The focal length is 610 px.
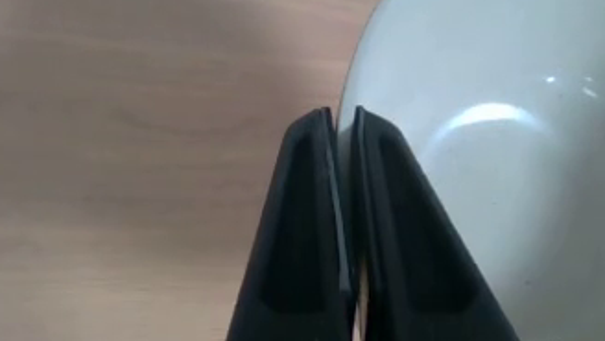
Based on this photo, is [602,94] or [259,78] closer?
[602,94]

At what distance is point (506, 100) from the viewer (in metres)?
0.174

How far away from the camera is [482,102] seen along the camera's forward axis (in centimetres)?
17.2

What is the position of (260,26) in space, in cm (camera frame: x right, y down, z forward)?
(-1.8, -6.3, 25.9)

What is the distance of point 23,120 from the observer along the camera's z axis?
19.6cm

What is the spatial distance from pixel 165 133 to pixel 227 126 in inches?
0.97

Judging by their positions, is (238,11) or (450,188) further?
(238,11)

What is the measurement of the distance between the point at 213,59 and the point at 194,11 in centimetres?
2.4

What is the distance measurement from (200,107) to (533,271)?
130 millimetres

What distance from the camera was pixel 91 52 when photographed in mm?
218

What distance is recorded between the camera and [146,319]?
0.188 metres

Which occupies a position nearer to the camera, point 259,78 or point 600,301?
point 600,301

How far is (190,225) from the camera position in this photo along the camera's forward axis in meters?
0.204

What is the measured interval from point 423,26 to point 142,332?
12.4cm

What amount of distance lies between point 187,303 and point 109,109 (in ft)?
0.241

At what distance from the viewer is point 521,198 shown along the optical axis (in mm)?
176

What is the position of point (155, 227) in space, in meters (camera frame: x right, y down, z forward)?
(-0.049, 0.019, 0.199)

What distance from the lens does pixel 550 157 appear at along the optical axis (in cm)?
17.8

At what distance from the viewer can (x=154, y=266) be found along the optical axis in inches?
7.62

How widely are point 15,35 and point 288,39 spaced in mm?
110

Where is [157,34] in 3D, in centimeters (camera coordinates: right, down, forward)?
(-5.7, -5.4, 23.4)
